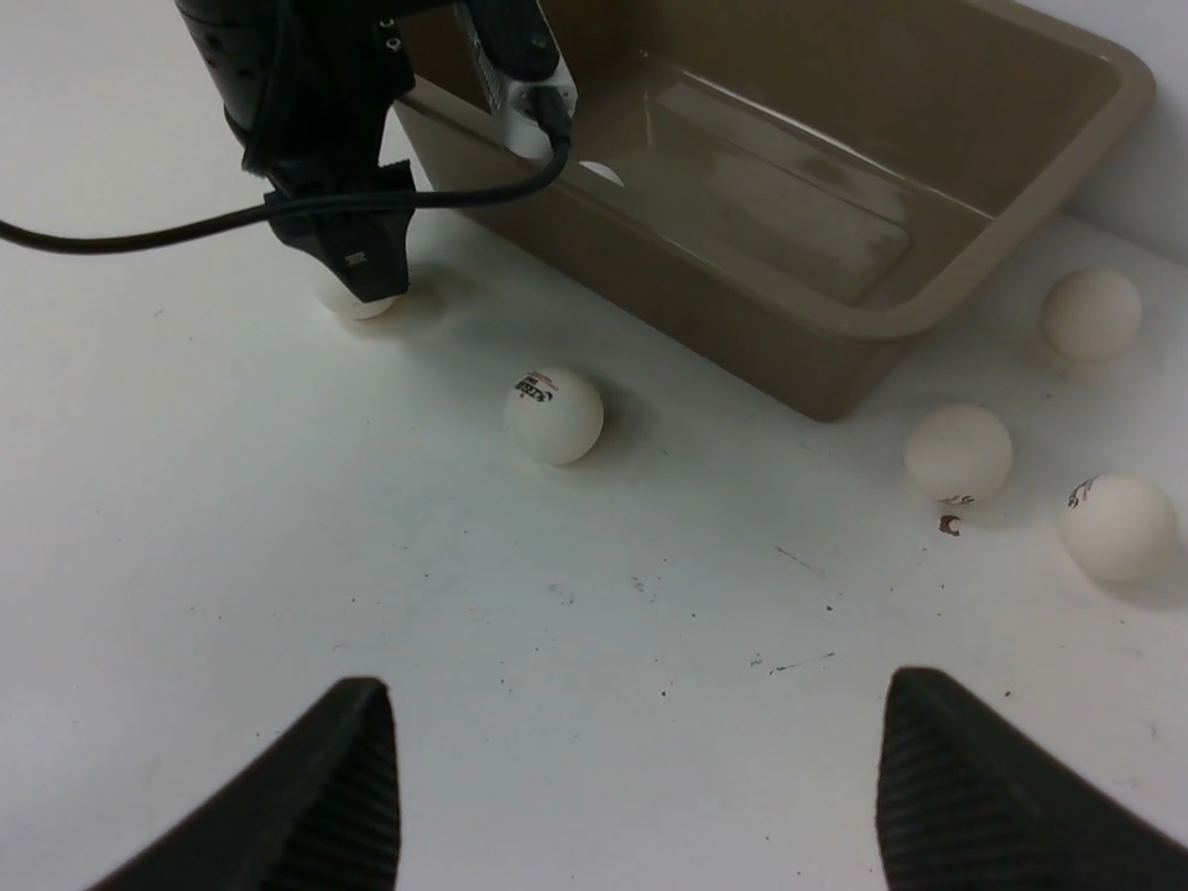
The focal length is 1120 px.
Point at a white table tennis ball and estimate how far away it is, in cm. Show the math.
Location: (957, 447)
Opposite edges: (905, 454), (1012, 454)
Apparent size = 1012 - 905 = 107 px
Physical size ~ 3.9 cm
Distance = focal length * physical size / apparent size = 1120 * 3.9 / 107 = 40.8 cm
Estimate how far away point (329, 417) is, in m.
0.48
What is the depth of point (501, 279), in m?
0.53
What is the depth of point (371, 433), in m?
0.47
